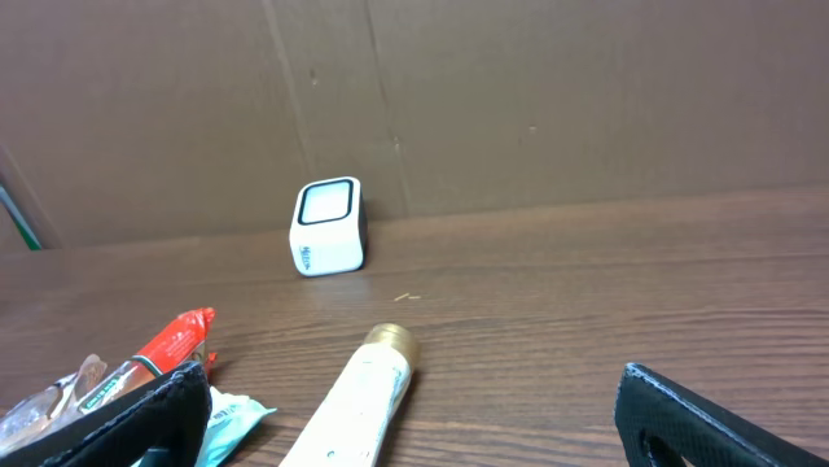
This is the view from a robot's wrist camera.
Q1. Is the gripper's left side, from the camera's view, the side facing the tube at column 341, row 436?
A1. yes

Q2. If the gripper was sweeping leftward in the camera view to line up with the tube and stopped now, which describes its error, stopped short or overshot?
A2. stopped short

Q3. If pixel size alone were used to judge real size, would that method underestimate or overestimate the tube relative to the white barcode scanner?
A3. overestimate

